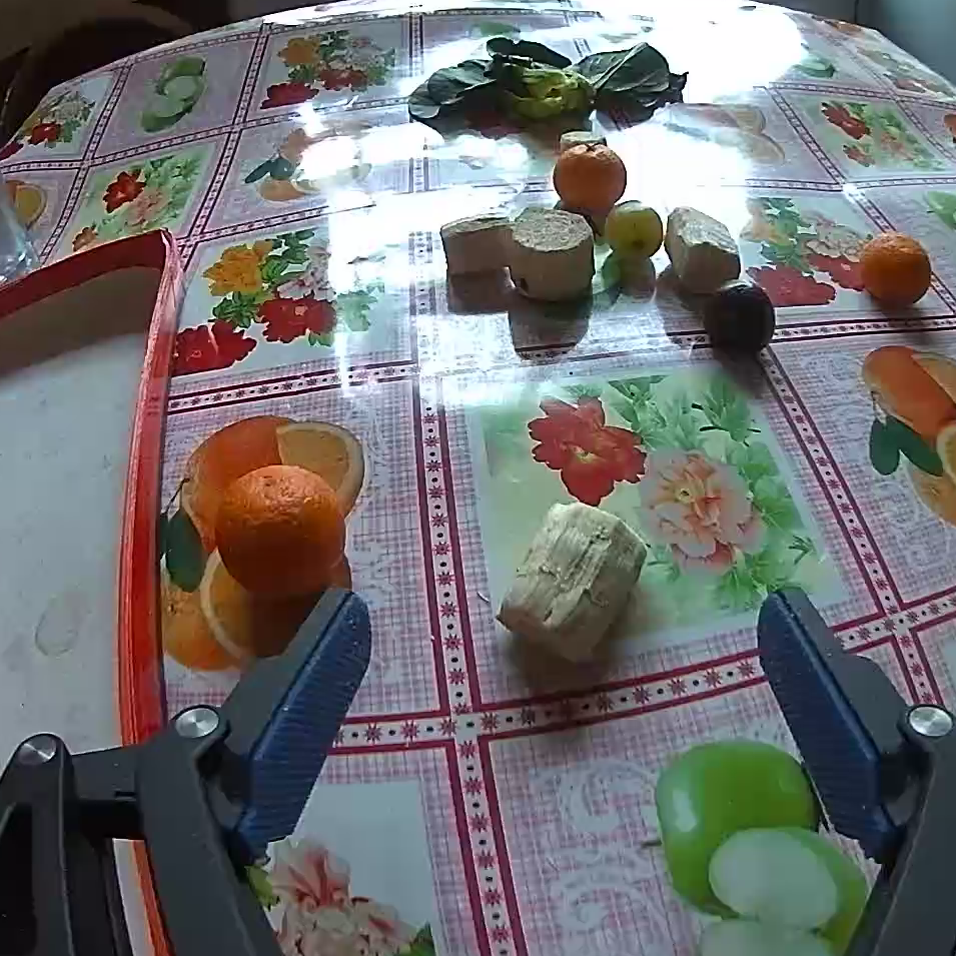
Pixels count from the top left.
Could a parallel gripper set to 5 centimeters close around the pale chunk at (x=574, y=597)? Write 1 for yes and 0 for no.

1

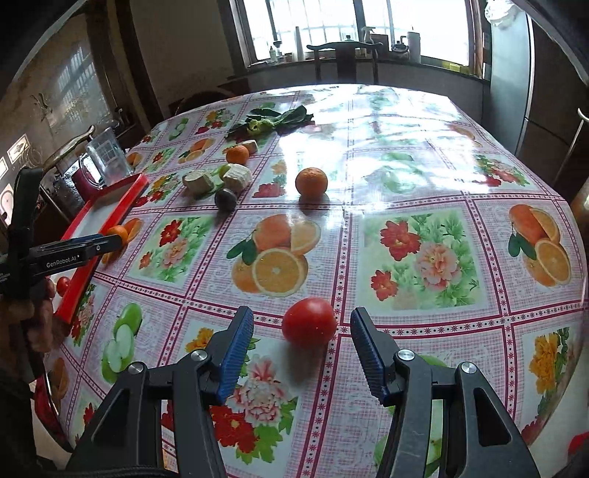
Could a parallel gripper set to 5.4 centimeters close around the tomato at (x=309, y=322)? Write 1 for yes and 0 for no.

1

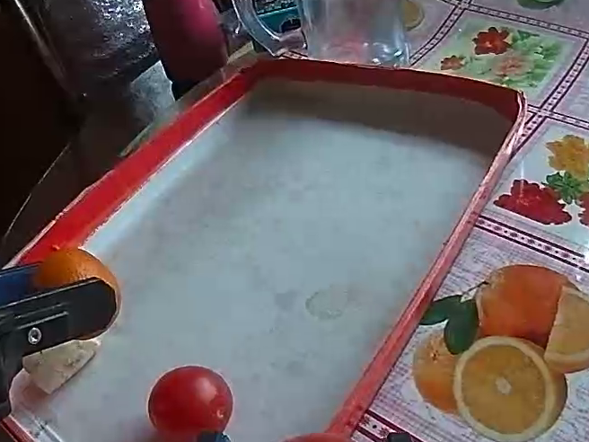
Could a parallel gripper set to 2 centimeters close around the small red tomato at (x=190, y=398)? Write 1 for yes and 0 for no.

0

